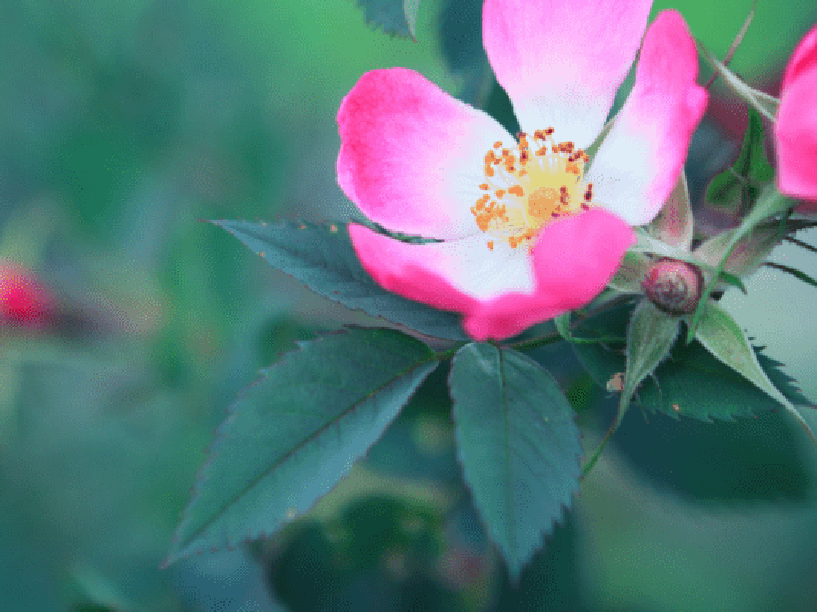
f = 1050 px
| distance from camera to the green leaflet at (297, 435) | 11.0 cm. |
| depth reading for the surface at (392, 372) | 11.5 cm. |
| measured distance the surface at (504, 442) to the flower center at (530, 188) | 3.7 cm. |
